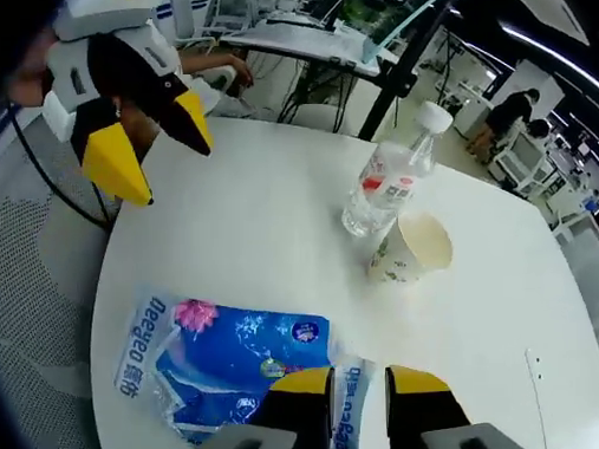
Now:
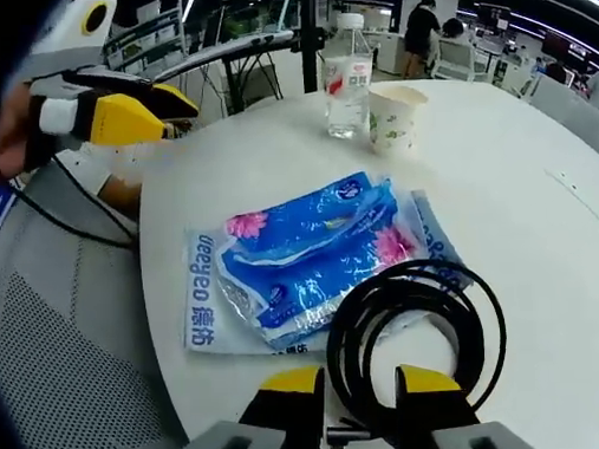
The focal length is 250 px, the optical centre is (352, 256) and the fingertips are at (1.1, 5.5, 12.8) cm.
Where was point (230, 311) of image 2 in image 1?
[153, 398]
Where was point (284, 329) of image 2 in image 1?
[194, 427]
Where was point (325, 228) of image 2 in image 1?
[259, 369]
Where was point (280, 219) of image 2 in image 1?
[228, 326]
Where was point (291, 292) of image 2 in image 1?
[206, 408]
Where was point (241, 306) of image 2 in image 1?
[162, 402]
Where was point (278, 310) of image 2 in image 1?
[192, 411]
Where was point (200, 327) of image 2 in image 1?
[129, 381]
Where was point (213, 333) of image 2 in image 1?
[137, 390]
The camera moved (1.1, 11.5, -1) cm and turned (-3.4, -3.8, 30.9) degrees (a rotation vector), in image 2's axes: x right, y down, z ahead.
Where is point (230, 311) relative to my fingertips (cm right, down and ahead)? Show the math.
In image 1: (153, 398)
Lens distortion: too large to triangulate
Estimated depth ≈ 15.4 cm
Right of the camera ≈ -8.4 cm
Down from the camera ≈ 3.8 cm
Offset = (right, down, depth) − fingertips = (-8.4, 3.8, 15.4) − (1.1, 5.5, 12.8) = (-9.5, -1.7, 2.6) cm
Between the fingers? no
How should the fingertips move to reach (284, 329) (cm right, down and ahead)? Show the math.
In image 1: (194, 427)
Lens distortion: too large to triangulate
Estimated depth ≈ 14.2 cm
Right of the camera ≈ -4.1 cm
Down from the camera ≈ 4.4 cm
Offset = (right, down, depth) − fingertips = (-4.1, 4.4, 14.2) − (1.1, 5.5, 12.8) = (-5.2, -1.1, 1.4) cm
Between the fingers? no
